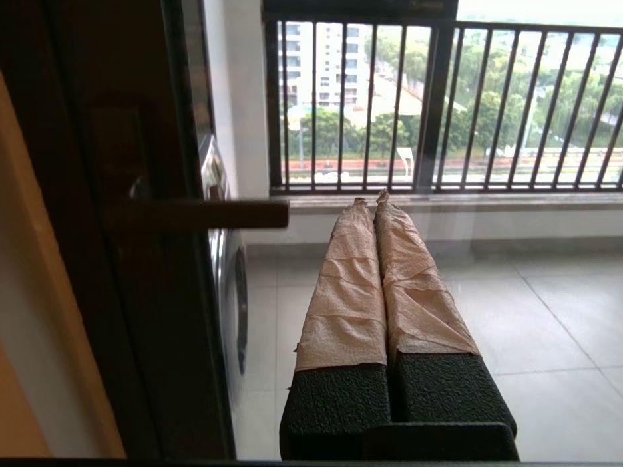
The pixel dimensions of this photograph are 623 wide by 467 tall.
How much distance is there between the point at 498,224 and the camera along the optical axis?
209.1 cm

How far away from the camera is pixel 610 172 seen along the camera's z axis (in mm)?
2252

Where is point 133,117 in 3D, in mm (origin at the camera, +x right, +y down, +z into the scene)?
(-95, -62, 235)

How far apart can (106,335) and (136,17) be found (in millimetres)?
196

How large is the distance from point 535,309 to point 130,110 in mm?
1943

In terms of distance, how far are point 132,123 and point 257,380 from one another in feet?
4.527

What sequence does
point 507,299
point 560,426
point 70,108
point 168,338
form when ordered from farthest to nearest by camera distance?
point 507,299
point 560,426
point 168,338
point 70,108

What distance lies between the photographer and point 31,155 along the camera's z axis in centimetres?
22.9

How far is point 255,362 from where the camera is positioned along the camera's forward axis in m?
1.554

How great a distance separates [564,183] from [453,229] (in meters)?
0.741

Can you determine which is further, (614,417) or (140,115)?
(614,417)

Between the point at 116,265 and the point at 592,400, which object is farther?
the point at 592,400

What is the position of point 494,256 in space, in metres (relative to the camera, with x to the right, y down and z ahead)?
(0.918, 0.115, 2.121)

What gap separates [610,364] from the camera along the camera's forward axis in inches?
60.54

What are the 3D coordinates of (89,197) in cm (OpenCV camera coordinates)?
(-12.4, -2.0, 24.7)

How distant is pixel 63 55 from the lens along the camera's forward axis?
215mm

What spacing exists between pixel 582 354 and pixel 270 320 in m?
1.221

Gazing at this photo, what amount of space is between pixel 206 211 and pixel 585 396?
1660mm

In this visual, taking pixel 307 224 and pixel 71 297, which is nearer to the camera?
pixel 71 297

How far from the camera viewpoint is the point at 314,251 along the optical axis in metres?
2.037

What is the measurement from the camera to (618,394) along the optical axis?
1432 millimetres

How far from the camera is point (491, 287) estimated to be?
76.25 inches

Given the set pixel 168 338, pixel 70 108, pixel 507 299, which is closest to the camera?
pixel 70 108
